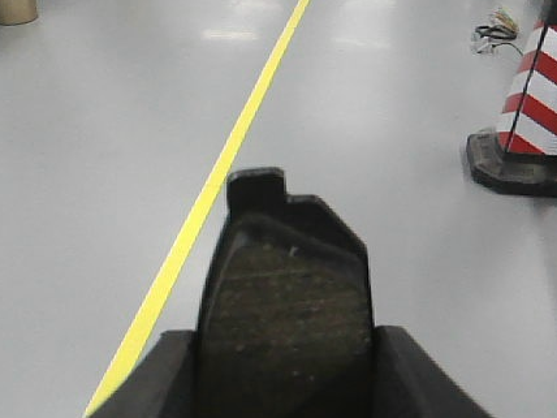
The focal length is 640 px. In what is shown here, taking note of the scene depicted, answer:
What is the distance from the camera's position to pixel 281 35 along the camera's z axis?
128.04 inches

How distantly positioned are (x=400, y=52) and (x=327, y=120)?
2.643 ft

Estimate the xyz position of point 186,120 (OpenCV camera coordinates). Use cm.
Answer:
(-35.3, -34.1, 247.6)

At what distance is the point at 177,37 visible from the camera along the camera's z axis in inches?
127.97

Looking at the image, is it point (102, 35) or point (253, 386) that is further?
point (102, 35)

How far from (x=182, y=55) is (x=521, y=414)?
2.274 metres

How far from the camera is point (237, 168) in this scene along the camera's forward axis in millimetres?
2109

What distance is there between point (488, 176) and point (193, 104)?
1.191 metres

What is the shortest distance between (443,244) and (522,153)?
1.516 ft

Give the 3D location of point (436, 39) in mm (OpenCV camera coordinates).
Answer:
(777, -834, 3176)

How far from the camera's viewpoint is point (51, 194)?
204.4 centimetres

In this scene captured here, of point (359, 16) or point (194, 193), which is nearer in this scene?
point (194, 193)

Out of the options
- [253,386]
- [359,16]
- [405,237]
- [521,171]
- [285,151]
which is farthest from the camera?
[359,16]

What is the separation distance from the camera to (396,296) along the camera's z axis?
5.367 feet

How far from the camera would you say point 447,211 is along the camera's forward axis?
195.1 cm

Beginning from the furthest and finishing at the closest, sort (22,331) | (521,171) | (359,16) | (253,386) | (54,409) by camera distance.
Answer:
(359,16), (521,171), (22,331), (54,409), (253,386)

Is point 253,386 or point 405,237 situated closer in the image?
point 253,386

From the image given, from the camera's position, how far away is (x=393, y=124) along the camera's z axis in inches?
95.70

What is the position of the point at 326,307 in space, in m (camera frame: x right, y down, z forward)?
(0.009, 0.018, 0.119)

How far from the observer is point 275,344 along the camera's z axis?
119 millimetres

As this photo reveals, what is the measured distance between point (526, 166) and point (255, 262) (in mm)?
2082

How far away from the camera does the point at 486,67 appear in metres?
2.889

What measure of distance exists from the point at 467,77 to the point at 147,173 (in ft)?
4.876
